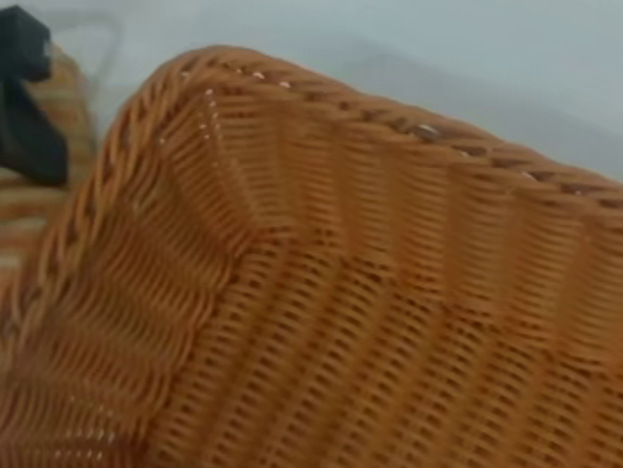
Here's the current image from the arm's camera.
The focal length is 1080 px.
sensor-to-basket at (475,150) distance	0.37 metres
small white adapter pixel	small white adapter not found
